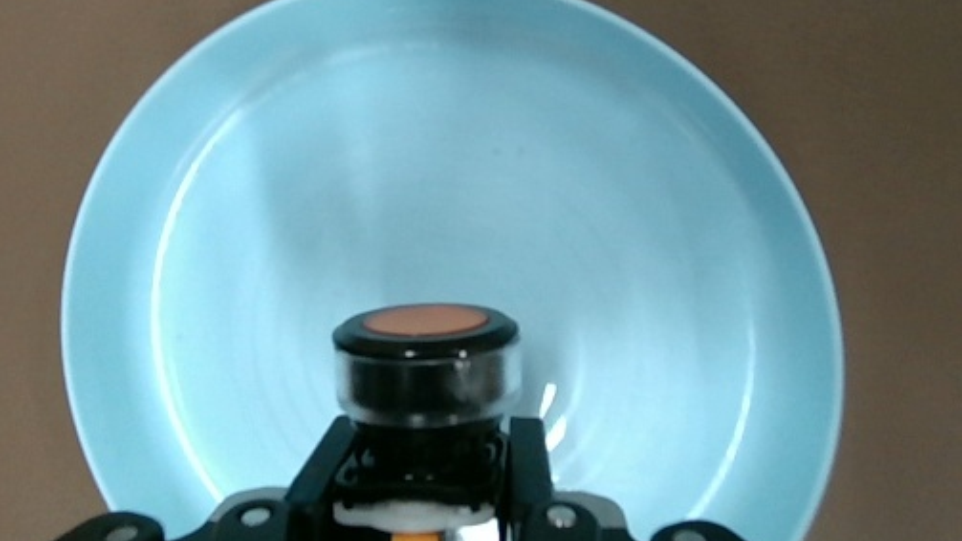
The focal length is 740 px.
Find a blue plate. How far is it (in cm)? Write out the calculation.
Position in the image: (387, 138)
Edges: (71, 241), (826, 275)
Span in pixels = √((826 - 71)² + (275 - 241)²) = 756 px
Actual span ≈ 17.6 cm
Distance = focal length × actual span / span in pixels = 740 × 17.6 / 756 = 17.2 cm
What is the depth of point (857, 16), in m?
0.166
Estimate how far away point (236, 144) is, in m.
0.183
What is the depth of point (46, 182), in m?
0.200
